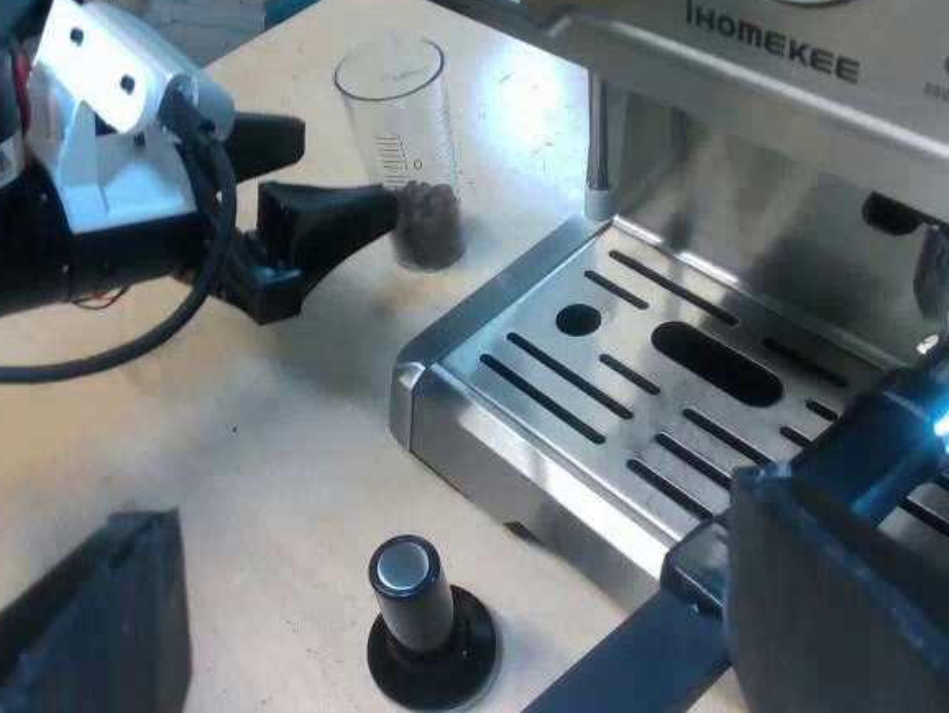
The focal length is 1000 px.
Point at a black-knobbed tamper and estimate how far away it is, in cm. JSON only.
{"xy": [427, 615], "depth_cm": 34.6}
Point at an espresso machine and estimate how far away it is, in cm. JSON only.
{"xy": [767, 41], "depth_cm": 19.2}
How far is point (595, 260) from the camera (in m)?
0.441
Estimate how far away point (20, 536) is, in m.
0.460
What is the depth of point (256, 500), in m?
0.452
